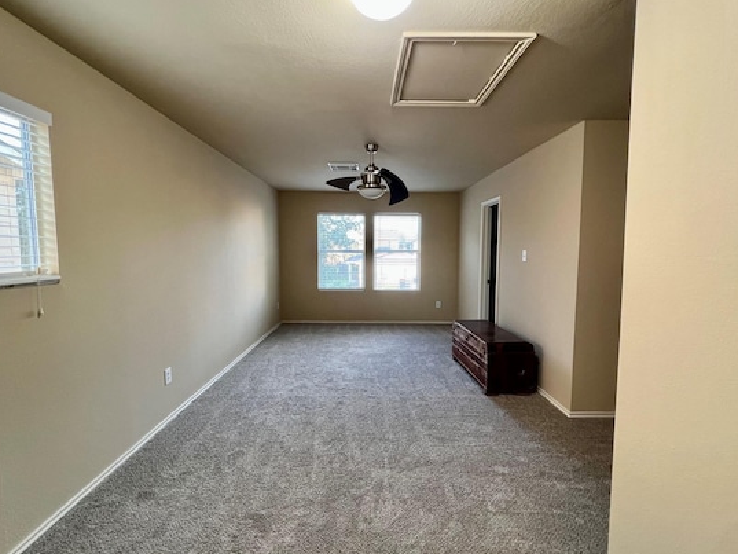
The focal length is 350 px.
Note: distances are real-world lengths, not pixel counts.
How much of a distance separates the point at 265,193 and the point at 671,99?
512 centimetres

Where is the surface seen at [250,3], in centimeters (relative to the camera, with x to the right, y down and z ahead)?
(-49, -113, 145)

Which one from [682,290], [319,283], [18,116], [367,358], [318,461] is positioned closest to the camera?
[682,290]

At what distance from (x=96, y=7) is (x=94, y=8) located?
22 millimetres

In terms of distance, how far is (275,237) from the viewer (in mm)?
6140

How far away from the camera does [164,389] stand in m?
2.72

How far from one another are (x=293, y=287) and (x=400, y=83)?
4.93 meters

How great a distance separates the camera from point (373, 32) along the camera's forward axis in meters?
1.64

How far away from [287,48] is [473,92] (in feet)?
3.85

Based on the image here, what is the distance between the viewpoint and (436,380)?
12.3 feet

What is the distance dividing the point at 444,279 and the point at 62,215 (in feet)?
18.8

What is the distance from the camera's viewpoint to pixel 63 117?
180 cm

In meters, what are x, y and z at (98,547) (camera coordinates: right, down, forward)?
(-1.23, 1.23, 1.59)

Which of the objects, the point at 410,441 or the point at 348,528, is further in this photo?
the point at 410,441

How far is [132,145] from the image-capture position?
2338 millimetres

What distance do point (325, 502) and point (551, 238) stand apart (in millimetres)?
2838

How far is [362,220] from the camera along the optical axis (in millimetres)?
6541

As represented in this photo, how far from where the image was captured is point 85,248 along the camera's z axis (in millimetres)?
1944

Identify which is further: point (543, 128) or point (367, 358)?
point (367, 358)

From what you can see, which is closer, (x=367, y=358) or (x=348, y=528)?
(x=348, y=528)

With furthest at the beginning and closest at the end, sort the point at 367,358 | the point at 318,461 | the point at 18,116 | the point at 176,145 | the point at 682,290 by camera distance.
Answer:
the point at 367,358 > the point at 176,145 > the point at 318,461 > the point at 18,116 > the point at 682,290

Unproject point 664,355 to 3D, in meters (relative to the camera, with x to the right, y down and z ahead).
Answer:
(1.00, 0.27, 1.20)

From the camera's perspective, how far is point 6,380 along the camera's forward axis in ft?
4.99
